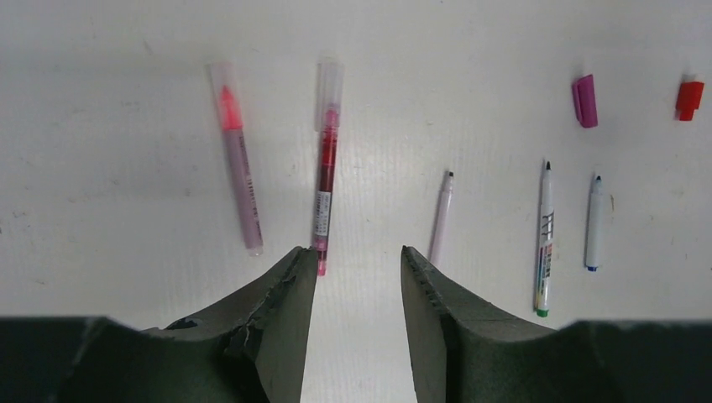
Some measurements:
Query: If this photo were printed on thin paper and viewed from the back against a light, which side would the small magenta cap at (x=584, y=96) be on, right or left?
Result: left
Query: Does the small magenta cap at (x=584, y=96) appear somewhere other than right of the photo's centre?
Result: no
